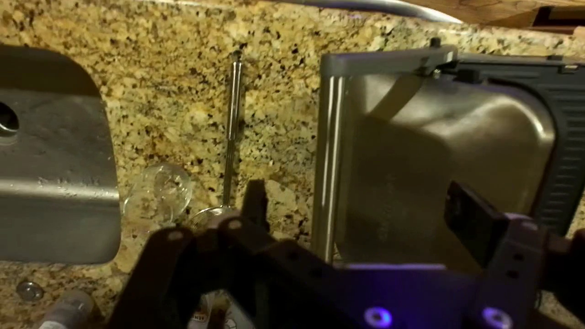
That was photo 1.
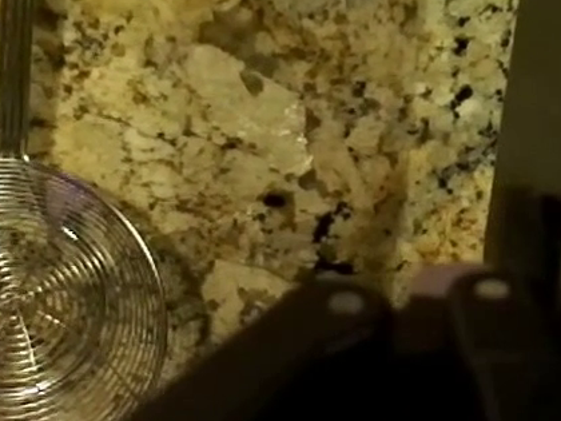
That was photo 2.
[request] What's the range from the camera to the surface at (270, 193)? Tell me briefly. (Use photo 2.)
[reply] 44 cm.
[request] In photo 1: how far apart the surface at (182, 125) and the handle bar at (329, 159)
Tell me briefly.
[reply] Around 36 cm.
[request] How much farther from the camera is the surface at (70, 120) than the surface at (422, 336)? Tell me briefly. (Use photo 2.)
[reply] 29 cm more distance.
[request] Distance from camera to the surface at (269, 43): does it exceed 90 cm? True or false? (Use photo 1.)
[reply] False.
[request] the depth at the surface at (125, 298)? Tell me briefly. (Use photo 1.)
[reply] Around 8 cm.
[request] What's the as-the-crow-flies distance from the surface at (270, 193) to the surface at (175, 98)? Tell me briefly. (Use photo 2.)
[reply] ~6 cm
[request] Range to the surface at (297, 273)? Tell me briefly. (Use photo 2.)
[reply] The depth is 46 cm.
